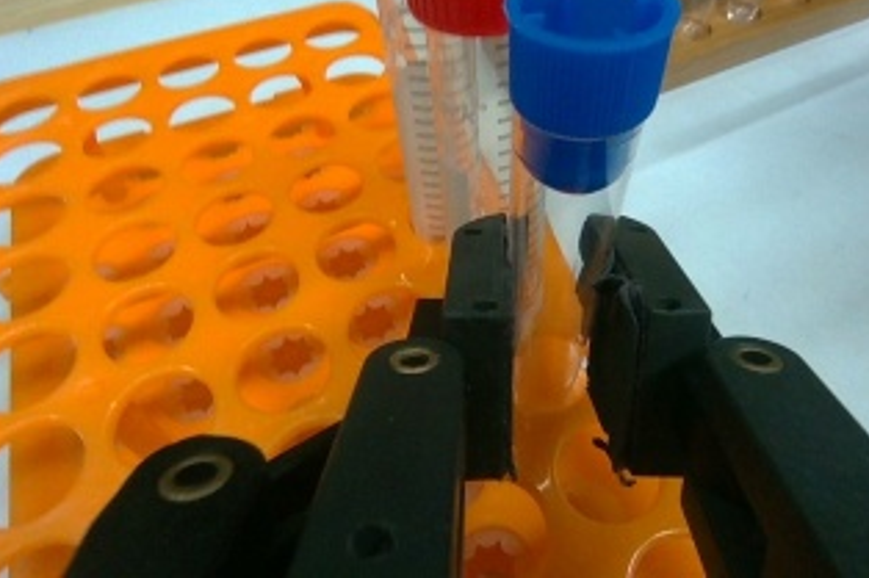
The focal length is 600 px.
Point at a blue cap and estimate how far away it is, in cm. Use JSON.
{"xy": [593, 12], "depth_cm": 5.5}
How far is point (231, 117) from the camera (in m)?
0.167
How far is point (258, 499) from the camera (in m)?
0.059
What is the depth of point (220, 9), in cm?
29.7
